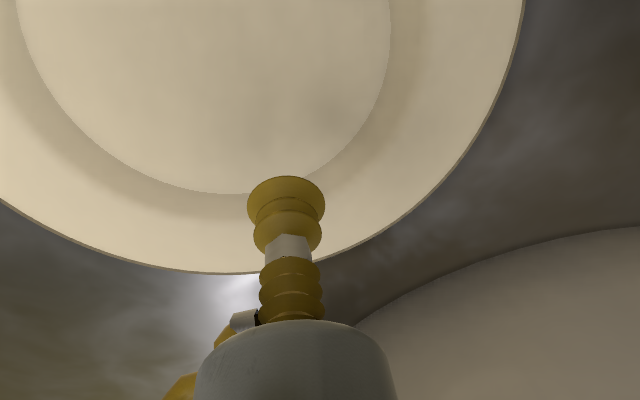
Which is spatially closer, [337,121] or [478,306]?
[337,121]

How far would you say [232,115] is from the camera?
0.163 metres

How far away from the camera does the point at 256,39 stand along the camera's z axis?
0.145 metres

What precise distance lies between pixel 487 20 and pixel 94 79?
0.147m

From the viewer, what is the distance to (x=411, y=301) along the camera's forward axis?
0.838 ft

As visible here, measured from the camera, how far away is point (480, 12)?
0.136 meters

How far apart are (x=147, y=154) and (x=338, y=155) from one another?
0.278ft

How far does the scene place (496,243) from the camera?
0.784 feet

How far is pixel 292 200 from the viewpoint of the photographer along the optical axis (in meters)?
0.113

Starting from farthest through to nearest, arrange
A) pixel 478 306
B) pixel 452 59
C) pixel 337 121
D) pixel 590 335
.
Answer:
1. pixel 478 306
2. pixel 590 335
3. pixel 337 121
4. pixel 452 59

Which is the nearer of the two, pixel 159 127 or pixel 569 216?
pixel 159 127

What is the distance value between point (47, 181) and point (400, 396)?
20.6 cm

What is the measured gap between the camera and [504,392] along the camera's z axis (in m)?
0.188

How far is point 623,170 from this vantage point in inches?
8.33

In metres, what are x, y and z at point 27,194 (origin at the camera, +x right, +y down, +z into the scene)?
(-0.123, -0.002, 0.164)

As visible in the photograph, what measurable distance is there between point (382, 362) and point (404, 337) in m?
0.182

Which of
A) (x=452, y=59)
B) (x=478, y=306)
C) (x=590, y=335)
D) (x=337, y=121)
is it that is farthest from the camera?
(x=478, y=306)

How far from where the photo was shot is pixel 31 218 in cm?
17.0

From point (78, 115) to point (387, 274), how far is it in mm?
186

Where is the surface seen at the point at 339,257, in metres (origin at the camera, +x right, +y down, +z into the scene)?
(0.012, 0.034, 0.233)

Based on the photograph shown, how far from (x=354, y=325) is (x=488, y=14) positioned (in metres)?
0.214

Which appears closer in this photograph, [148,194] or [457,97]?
[457,97]

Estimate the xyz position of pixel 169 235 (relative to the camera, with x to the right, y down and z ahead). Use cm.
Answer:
(-7.2, 1.7, 18.7)
